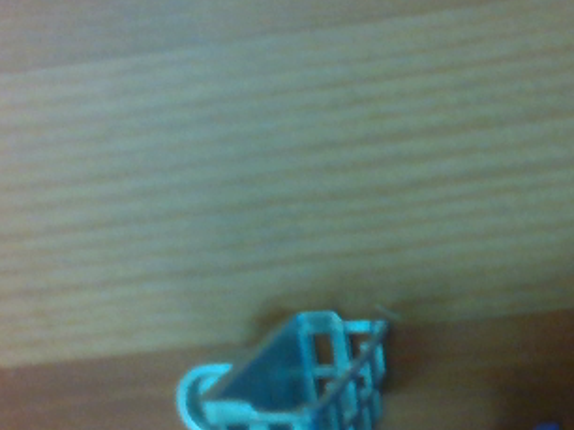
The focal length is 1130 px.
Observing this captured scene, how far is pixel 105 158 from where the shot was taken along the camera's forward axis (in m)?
0.17

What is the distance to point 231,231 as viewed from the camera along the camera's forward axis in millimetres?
168

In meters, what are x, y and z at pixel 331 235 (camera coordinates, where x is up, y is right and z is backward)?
(-0.003, 0.006, -0.166)

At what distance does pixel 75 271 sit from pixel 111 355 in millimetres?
14

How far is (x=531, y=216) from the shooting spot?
160mm

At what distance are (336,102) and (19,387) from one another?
0.07m

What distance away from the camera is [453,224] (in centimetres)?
16.2

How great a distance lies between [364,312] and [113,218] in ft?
0.13

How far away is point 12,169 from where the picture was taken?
17.1 cm

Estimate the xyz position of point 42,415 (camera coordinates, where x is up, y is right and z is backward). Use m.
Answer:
(-0.032, -0.038, -0.182)

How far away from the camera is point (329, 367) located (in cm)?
16.6

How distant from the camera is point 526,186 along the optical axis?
15.9cm

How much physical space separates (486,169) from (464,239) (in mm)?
11

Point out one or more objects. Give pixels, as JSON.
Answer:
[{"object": "pale blue lift bucket", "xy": [302, 412]}]

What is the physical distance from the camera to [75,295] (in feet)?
0.57
